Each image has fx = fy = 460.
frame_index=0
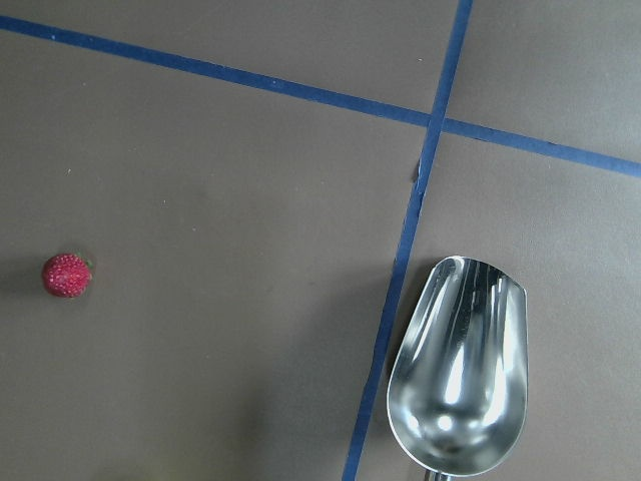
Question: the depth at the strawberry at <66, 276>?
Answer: approx. 32.4cm

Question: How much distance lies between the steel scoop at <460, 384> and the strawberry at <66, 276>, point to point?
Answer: approx. 28.9cm

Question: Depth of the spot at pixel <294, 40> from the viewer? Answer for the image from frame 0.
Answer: approx. 33.8cm

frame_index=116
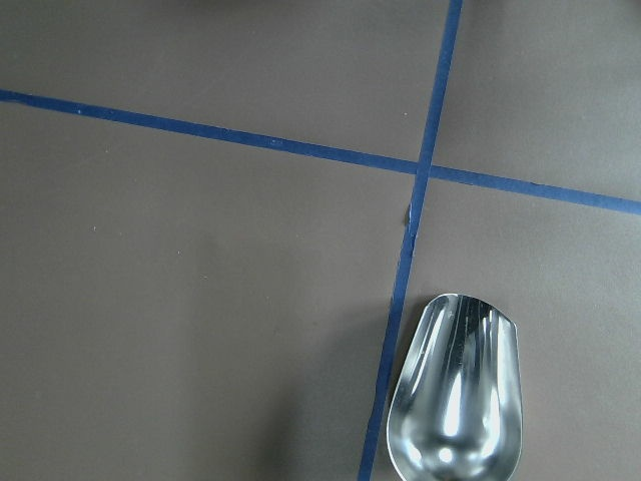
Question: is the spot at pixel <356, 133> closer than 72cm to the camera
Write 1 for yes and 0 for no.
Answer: 1

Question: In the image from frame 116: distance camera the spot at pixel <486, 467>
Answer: approx. 33.9cm

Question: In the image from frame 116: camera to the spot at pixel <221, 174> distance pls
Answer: approx. 37.9cm

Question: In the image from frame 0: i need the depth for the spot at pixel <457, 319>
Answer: approx. 33.5cm

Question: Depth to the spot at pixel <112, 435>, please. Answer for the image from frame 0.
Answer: approx. 35.7cm

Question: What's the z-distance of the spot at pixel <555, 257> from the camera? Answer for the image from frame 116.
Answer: approx. 36.6cm

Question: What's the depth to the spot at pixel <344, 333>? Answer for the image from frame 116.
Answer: approx. 37.5cm

